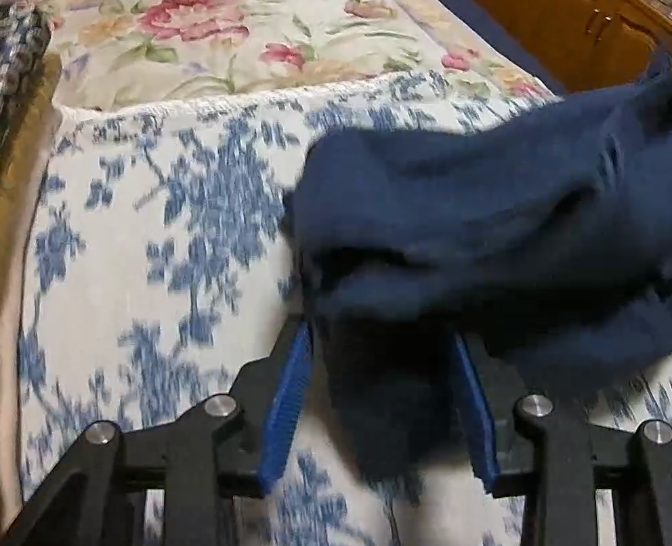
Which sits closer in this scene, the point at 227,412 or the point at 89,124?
the point at 227,412

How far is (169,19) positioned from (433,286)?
0.980 metres

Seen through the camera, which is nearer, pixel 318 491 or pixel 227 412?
pixel 227 412

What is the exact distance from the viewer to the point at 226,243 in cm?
18.2

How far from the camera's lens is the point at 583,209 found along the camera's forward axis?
0.104 m

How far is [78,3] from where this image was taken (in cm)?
78.3

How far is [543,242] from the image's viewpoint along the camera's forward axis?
0.108 metres

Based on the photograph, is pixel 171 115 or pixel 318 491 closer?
pixel 318 491

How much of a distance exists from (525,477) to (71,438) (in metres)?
0.152

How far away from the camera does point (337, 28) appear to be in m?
0.822

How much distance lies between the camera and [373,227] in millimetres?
125

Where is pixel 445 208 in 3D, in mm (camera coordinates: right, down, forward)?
(34, -20, 126)

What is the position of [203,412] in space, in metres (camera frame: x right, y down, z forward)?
(-0.027, 0.029, 0.079)

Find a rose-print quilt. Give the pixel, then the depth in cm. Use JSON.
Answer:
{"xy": [250, 40], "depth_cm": 75.3}

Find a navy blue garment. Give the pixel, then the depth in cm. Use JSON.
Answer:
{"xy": [521, 210], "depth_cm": 11.2}

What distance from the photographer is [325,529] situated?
126mm

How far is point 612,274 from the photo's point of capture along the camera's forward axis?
0.376 feet

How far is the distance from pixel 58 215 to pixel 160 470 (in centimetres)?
16.3
